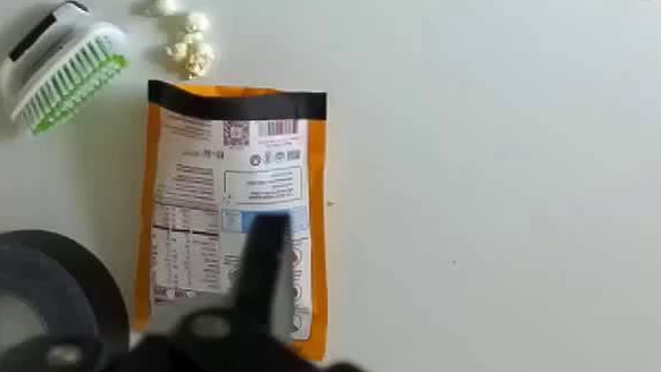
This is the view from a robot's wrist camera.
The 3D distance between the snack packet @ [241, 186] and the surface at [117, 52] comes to 13 cm.
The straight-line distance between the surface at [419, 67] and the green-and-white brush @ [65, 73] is 25 cm.
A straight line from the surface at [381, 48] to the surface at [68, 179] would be 26 cm long.
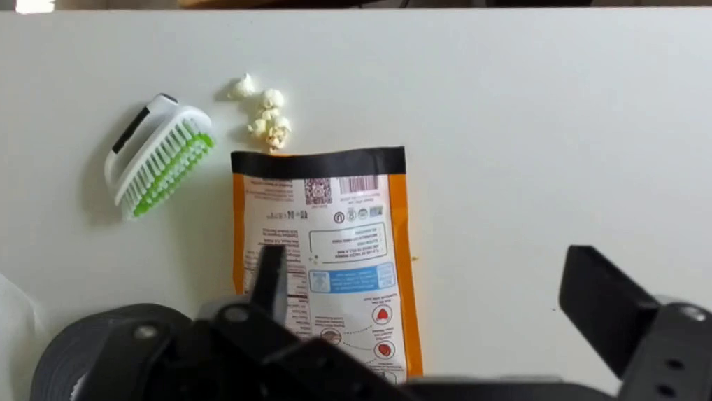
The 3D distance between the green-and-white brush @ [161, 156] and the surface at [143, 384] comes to 32 cm.
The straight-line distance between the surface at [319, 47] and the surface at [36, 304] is 35 cm.
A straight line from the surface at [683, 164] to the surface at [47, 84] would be 51 cm long.
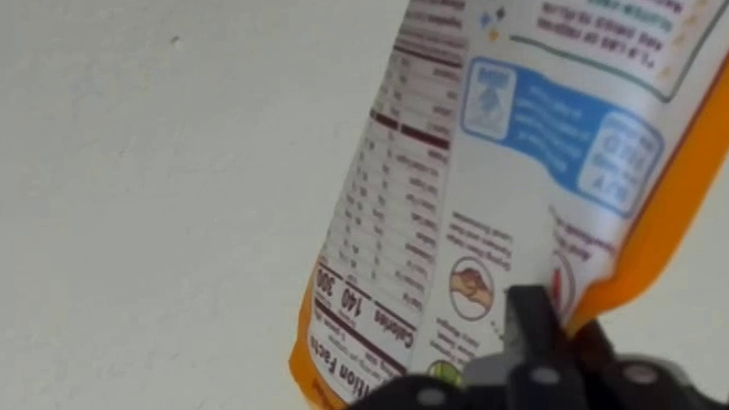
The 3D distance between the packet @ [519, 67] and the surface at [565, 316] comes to 5 cm.
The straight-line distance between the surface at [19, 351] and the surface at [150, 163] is 13 cm.
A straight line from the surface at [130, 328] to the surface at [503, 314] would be 34 cm long.
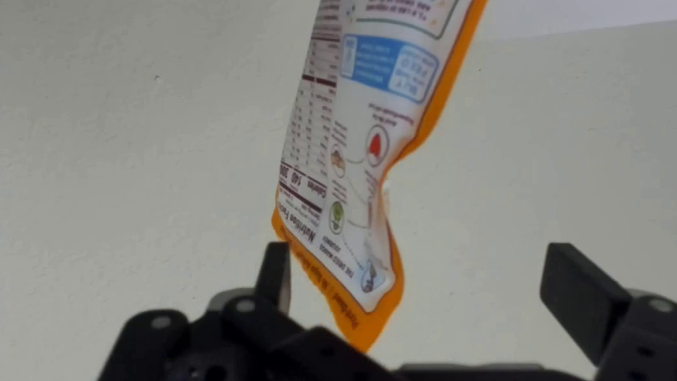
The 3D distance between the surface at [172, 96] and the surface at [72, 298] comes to 23 cm.
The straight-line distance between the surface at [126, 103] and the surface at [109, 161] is 6 cm.
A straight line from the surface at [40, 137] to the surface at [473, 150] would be 41 cm long.
